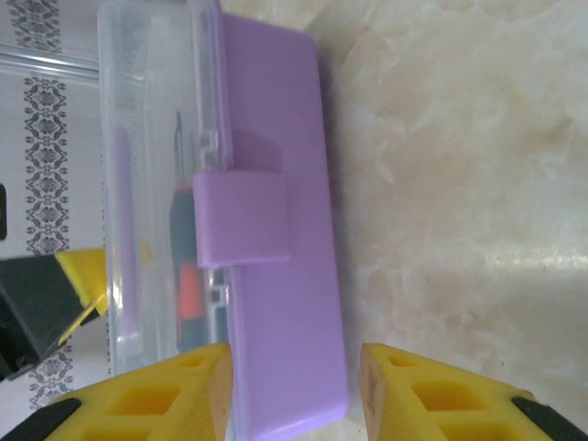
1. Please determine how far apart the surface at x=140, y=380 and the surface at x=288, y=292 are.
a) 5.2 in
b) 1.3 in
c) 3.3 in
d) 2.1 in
a
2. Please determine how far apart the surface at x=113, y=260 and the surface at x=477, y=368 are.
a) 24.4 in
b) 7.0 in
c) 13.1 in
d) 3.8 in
b
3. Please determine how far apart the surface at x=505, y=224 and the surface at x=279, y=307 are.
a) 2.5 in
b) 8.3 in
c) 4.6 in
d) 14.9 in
c
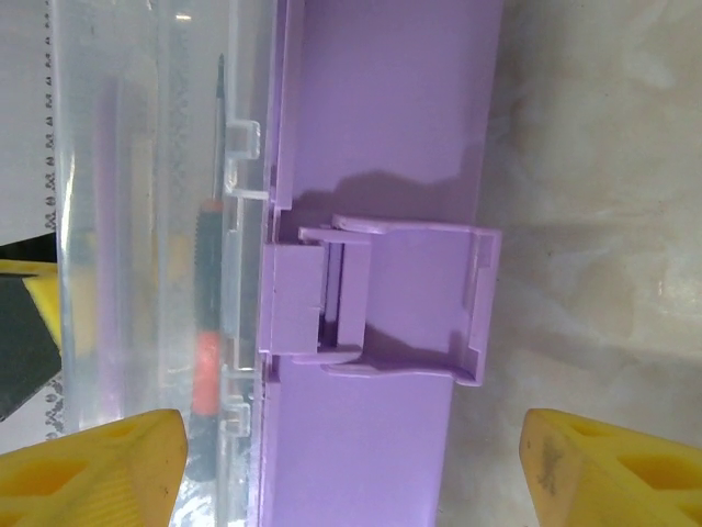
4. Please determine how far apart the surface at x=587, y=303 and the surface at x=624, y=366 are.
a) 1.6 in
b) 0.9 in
b
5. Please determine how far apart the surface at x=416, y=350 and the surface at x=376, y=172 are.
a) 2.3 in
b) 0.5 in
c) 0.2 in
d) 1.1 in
a
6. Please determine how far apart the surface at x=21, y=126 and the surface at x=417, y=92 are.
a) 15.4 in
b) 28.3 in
b
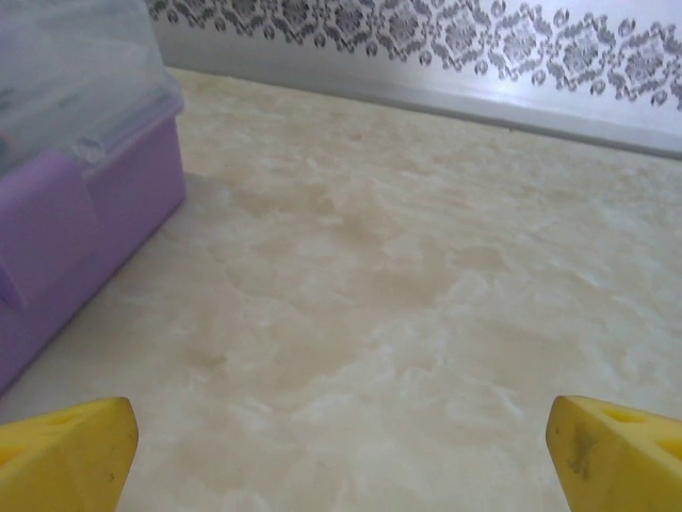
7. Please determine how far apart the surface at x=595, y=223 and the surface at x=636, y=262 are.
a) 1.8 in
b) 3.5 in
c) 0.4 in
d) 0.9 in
a
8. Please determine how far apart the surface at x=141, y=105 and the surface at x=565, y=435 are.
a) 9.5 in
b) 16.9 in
a
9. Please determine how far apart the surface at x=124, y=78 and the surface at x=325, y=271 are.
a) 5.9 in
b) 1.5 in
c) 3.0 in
a
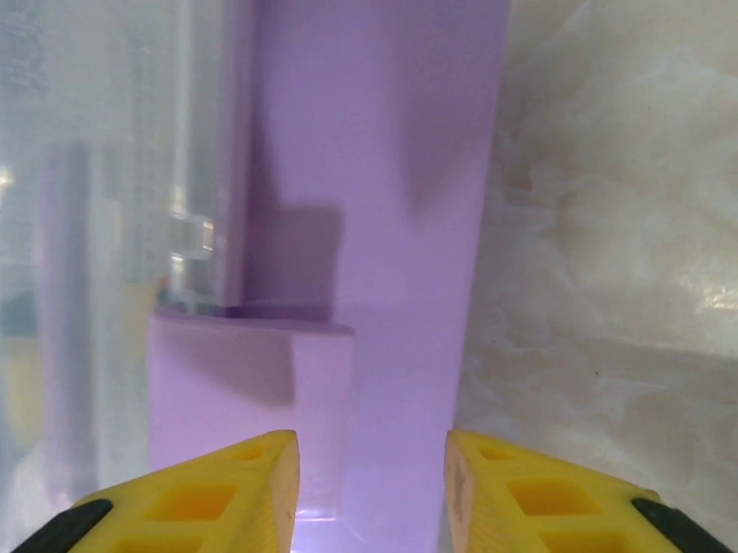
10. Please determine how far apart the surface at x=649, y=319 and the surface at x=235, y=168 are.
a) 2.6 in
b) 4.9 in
b
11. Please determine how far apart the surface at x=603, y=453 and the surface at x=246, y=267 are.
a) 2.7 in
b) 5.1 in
b
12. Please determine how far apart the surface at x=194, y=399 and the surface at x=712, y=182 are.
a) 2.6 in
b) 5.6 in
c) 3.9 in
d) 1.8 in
b
